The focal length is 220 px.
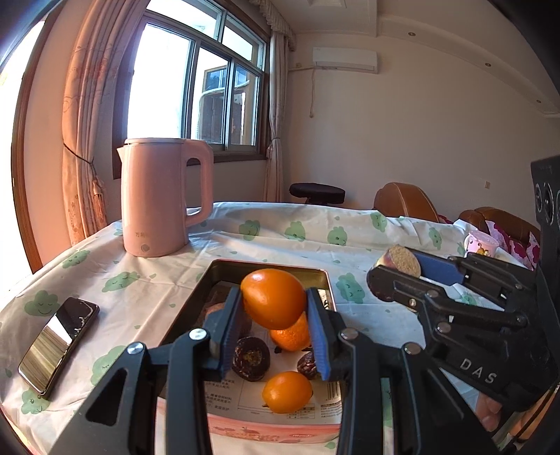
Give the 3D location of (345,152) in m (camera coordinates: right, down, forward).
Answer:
(0.854, -1.042, 2.301)

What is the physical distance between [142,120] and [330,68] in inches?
89.44

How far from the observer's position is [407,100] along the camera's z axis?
5.796 feet

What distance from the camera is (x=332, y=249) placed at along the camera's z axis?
0.419 meters

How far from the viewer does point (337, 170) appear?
2.411 metres

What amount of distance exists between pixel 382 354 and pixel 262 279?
0.070m

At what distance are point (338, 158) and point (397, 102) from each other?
1.077 meters

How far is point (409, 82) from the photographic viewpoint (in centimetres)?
165.6

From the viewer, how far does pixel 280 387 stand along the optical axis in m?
0.131

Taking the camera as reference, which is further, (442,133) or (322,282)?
(442,133)

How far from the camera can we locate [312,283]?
278 millimetres

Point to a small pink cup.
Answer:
(480,243)

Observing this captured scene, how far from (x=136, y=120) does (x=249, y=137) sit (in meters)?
1.430

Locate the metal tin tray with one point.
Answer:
(265,265)

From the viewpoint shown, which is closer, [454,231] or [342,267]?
[342,267]

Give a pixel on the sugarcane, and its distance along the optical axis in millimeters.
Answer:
[399, 261], 128 millimeters

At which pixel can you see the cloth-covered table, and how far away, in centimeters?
(280,230), 45.5 centimeters

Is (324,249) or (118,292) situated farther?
(324,249)

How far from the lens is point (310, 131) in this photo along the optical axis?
2.357 meters

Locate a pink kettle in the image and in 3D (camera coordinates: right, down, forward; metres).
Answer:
(162, 195), at (-0.194, -0.076, 0.333)

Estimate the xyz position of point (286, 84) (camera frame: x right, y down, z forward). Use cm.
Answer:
(15.0, -185.1, 206.0)

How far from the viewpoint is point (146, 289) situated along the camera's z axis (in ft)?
0.863

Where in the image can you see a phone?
(58, 344)
